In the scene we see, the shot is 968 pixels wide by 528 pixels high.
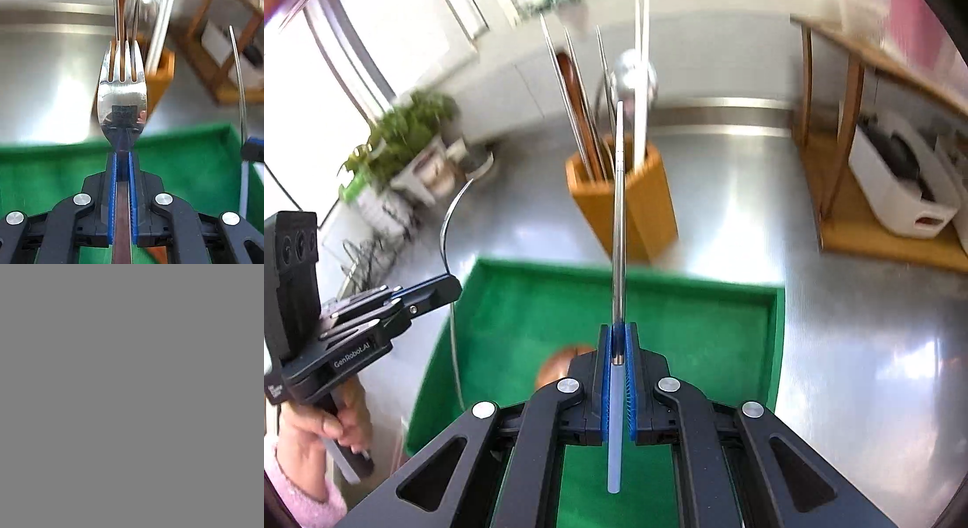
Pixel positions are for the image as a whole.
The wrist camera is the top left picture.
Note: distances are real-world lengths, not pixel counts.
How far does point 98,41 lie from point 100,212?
39.1 centimetres

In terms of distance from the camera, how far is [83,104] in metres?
0.301

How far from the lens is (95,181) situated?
0.097 metres

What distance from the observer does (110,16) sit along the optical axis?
0.412 metres

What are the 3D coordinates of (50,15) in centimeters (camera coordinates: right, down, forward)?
(-16.3, -22.9, 36.3)

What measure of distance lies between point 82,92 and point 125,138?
214 mm

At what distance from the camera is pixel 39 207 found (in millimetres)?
194

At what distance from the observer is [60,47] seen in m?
0.360

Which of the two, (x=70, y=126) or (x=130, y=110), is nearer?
(x=130, y=110)

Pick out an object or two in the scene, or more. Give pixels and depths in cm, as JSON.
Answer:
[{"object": "green tray", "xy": [60, 168], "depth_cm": 22.5}, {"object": "fork", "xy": [122, 87], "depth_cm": 12.6}]

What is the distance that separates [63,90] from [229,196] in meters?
0.284

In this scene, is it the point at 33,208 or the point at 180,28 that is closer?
the point at 33,208

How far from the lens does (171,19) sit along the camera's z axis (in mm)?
470

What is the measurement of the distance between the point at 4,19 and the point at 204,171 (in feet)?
1.474

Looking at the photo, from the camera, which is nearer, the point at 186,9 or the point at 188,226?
the point at 188,226

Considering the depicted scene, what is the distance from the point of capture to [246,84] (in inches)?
17.21

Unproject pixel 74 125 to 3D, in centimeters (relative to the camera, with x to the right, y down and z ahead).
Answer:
(-7.6, -0.8, 27.8)

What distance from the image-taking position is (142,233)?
69 mm
